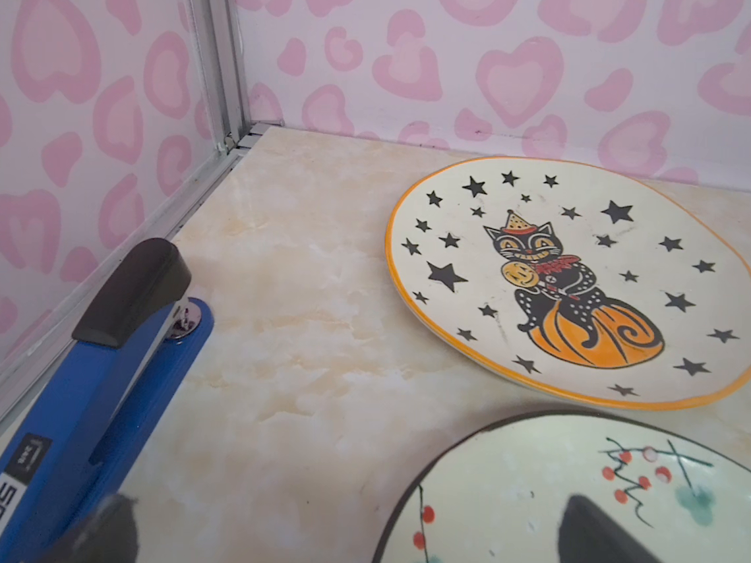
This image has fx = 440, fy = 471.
In the camera's view, would moving the gripper a little to the left bring it sideways nearer to the blue stapler seen at [82, 420]?
Yes.
Would a leftward sideways sweep of the gripper, in the camera's view, be the direction that could clip the blue stapler seen at [82, 420]?
Yes.
